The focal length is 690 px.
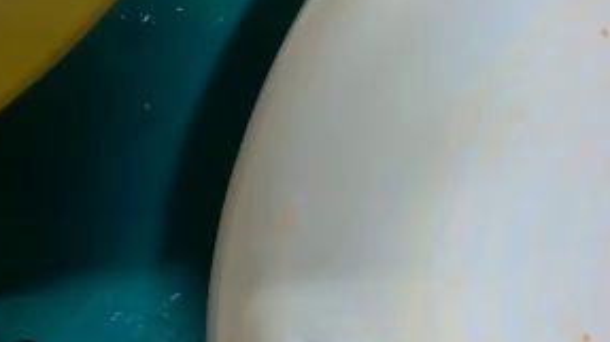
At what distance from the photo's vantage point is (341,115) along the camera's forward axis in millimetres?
112

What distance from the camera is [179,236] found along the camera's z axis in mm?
115

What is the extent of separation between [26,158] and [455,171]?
7.1 centimetres

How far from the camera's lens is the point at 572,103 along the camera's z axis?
4.98 inches

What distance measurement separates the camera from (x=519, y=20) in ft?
0.392

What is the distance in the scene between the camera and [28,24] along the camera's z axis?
90mm

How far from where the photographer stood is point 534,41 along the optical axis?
121mm

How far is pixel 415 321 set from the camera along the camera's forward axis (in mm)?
126

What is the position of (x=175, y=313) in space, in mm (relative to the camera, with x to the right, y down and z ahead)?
(-23, 25, 119)

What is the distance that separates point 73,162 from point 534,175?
0.078m

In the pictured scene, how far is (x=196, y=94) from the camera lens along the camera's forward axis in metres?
0.110

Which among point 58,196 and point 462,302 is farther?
point 462,302

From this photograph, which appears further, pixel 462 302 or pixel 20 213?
pixel 462 302

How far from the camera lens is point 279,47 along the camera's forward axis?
0.368 feet

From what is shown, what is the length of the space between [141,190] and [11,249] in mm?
23

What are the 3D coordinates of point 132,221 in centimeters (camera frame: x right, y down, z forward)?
(-2.9, 0.9, 11.2)

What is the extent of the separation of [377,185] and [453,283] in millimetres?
24

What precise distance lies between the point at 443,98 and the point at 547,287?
0.042 meters

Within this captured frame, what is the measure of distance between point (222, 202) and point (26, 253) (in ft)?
0.110

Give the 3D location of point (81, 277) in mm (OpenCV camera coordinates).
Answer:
(-37, 18, 112)
